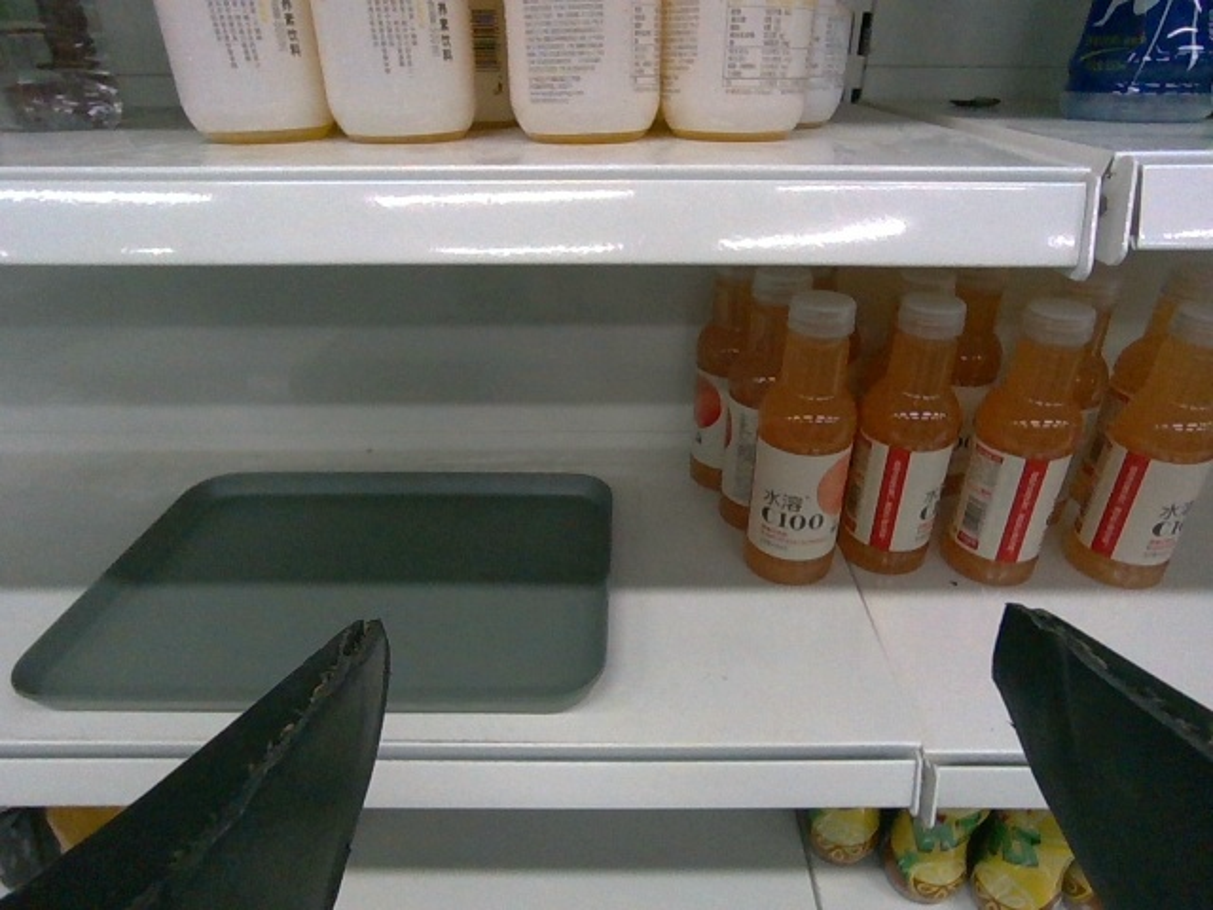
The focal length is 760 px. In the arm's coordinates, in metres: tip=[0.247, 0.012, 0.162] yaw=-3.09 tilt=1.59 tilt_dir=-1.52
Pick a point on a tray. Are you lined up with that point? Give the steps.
Tray: at (482, 569)
Spot straight below the gripper: below the image
Offset right in the image ≈ -0.107 m
Offset up in the image ≈ 0.353 m
Image right, in the arm's axes = (cos(yaw), sin(yaw)) = (cos(-3.09), sin(-3.09)) = (-0.999, -0.052)
Image up, in the arm's axes = (-sin(yaw), cos(yaw)) = (0.052, -0.999)
Move = offset right · image right + offset up · image up = -0.107 · (-0.999, -0.052) + 0.353 · (0.052, -0.999) = (0.125, -0.347) m
Target = tip + move = (0.247, 0.012) + (0.125, -0.347) = (0.372, -0.335) m
Distance to move = √(0.125² + (-0.347)²) = 0.369 m
Lined up (within 0.02 m)? 0.369 ≥ 0.02, so no
